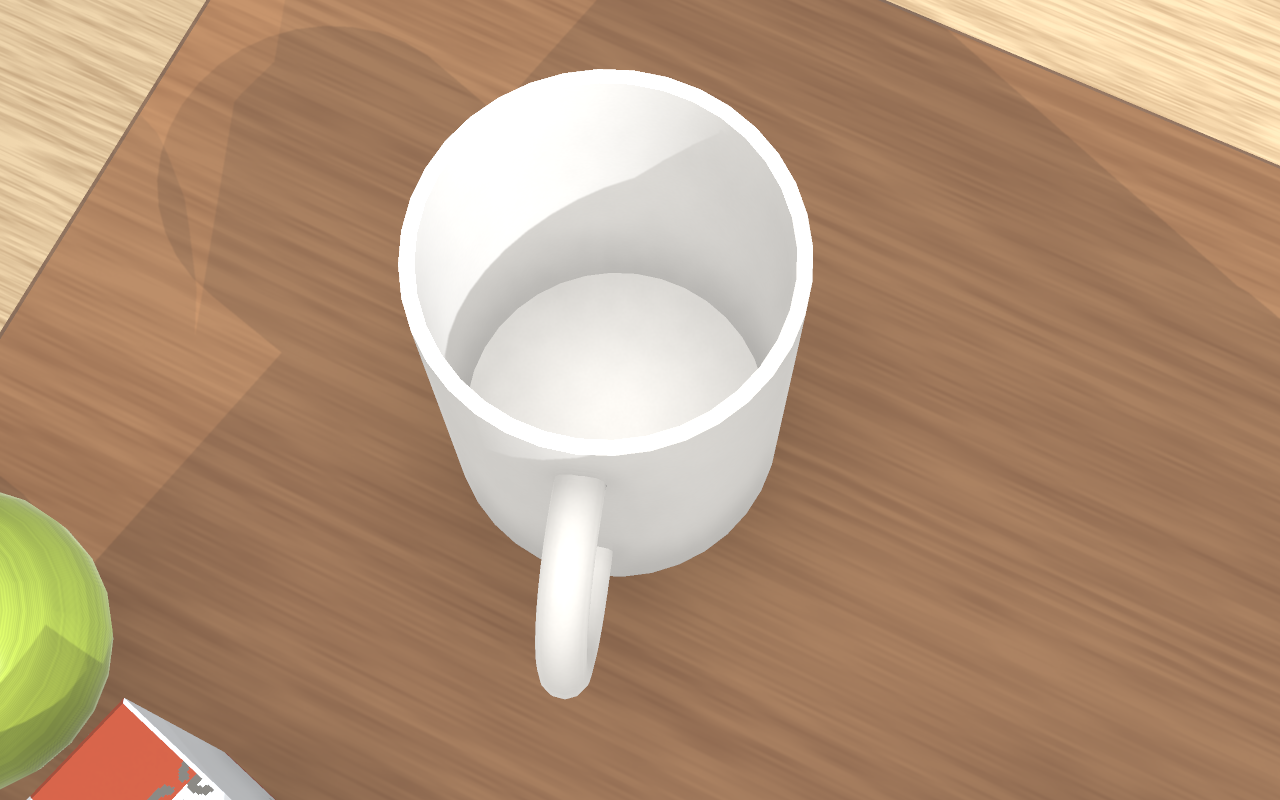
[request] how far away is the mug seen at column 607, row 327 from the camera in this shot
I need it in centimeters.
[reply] 44.9 centimeters
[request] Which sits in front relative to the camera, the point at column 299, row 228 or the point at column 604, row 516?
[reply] the point at column 604, row 516
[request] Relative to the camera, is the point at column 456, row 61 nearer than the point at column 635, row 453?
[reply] no
